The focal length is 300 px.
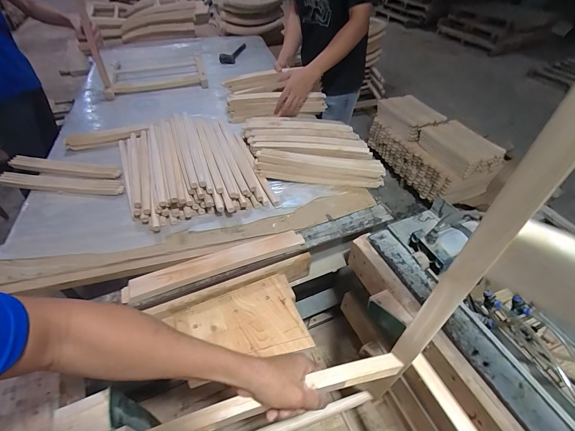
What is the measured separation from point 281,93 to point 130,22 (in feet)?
4.078

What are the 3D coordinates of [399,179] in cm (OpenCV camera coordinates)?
(76.1, -24.2, 206.2)

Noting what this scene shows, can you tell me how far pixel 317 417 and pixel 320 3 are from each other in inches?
51.97

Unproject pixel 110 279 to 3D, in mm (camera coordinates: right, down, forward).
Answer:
(-430, 155, 739)

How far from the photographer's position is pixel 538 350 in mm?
734

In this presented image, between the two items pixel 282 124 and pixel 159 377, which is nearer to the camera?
pixel 159 377

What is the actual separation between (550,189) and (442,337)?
0.412 m

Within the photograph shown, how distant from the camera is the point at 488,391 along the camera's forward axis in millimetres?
503

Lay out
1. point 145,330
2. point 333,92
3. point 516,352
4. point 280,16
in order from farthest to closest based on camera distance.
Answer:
point 280,16, point 333,92, point 516,352, point 145,330

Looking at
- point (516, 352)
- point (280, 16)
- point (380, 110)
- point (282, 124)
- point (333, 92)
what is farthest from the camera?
point (380, 110)

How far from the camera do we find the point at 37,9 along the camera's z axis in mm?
1177

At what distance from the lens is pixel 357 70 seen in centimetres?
126.6

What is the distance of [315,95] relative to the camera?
119.1cm

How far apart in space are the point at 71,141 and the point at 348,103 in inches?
43.75

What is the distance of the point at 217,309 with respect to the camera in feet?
2.111

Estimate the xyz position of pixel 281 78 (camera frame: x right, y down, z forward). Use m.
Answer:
(-0.021, -0.508, 1.125)

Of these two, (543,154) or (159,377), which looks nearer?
(543,154)

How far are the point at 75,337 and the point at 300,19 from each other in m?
1.323

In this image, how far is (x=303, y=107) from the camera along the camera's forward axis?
120.9 centimetres

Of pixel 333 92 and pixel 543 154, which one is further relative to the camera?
pixel 333 92

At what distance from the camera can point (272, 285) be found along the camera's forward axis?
684mm

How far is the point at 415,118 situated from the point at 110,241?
1.788 meters

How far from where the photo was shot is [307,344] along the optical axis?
23.47 inches
